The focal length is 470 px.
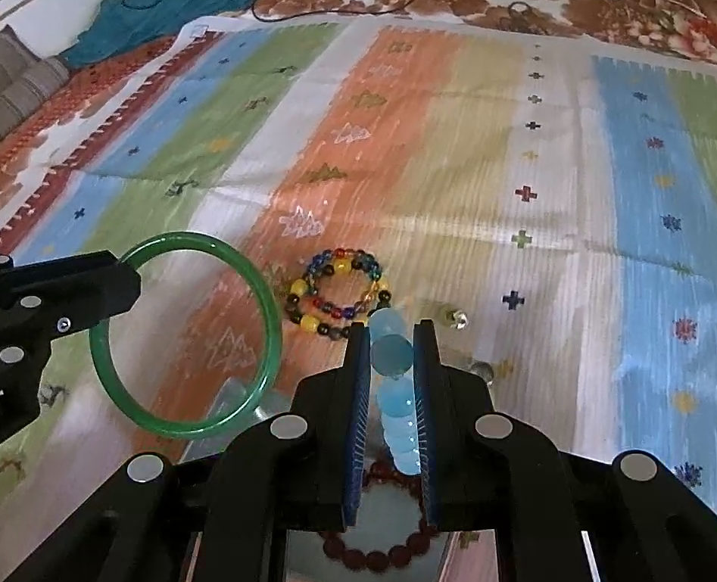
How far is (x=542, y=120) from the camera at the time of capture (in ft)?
1.49

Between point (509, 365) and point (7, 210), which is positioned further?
point (7, 210)

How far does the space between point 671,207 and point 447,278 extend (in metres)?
0.23

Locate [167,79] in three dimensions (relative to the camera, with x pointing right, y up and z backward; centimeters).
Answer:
(-30.8, 32.1, -63.5)

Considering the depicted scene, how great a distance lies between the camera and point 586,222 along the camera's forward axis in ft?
1.19

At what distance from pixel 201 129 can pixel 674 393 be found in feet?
1.81

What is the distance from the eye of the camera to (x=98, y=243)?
16.77 inches

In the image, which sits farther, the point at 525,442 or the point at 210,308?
the point at 210,308

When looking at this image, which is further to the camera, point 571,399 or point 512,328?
point 512,328

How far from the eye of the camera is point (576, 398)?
27.7 cm

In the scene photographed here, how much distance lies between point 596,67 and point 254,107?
460 mm

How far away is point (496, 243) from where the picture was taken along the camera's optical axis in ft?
1.19

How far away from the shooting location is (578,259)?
33.9 cm

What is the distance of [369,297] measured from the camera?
0.35 meters

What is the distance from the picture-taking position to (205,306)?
0.36 m

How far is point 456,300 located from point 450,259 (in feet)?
0.13

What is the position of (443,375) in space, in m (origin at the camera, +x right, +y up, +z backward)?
(0.018, -0.018, -0.098)
